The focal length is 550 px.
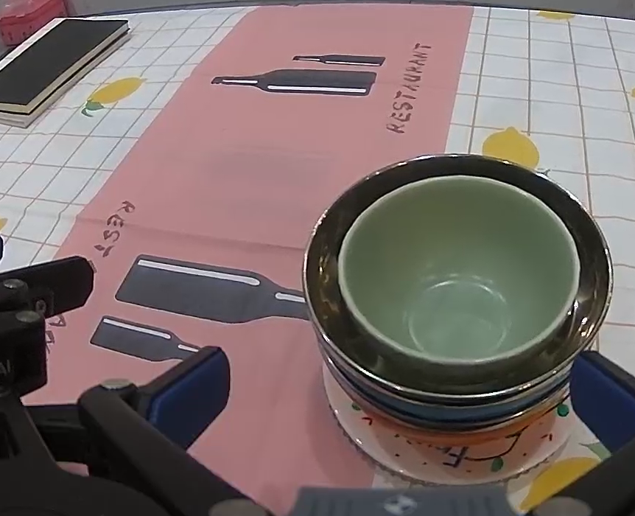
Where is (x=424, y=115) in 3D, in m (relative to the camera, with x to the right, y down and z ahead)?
(0.094, -0.128, 0.477)

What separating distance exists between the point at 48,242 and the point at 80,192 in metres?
0.061

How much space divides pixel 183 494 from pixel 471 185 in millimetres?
209

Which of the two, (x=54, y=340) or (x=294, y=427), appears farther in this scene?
(x=54, y=340)

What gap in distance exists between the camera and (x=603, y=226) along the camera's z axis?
0.362m

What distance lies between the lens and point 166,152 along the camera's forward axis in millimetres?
496

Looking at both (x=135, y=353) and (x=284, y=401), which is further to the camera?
(x=135, y=353)

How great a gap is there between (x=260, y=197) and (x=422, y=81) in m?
0.208

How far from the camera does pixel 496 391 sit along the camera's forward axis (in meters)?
0.179

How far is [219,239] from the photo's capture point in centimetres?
41.1

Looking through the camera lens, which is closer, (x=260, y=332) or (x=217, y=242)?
(x=260, y=332)

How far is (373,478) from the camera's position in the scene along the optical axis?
0.909 feet

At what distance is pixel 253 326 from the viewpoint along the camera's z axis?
355 millimetres

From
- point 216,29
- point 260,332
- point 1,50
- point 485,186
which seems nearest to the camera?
point 485,186

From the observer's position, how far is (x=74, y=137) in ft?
1.786

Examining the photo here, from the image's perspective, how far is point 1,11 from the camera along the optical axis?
1.796 metres

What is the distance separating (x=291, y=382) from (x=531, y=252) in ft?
0.537

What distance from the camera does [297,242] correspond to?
397mm

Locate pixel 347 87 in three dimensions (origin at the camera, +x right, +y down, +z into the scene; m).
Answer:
(0.027, -0.167, 0.524)

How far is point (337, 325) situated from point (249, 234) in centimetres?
21.6

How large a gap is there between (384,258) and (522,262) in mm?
62

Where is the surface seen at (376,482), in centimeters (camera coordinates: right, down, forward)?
(2.8, 11.9, 27.5)

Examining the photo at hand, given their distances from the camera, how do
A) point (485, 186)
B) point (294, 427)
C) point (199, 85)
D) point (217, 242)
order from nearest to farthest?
1. point (485, 186)
2. point (294, 427)
3. point (217, 242)
4. point (199, 85)
